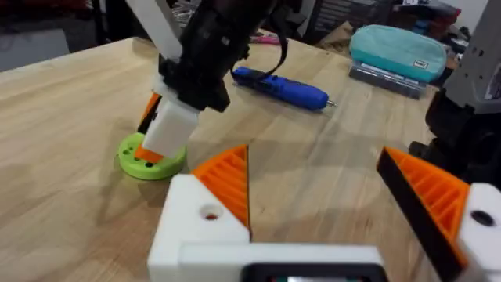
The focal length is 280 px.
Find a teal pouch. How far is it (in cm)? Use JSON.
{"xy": [387, 47], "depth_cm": 75.8}
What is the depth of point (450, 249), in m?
0.12
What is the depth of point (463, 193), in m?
0.14
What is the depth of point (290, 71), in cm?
73.9
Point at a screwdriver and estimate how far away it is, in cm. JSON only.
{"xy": [294, 92], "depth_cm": 57.0}
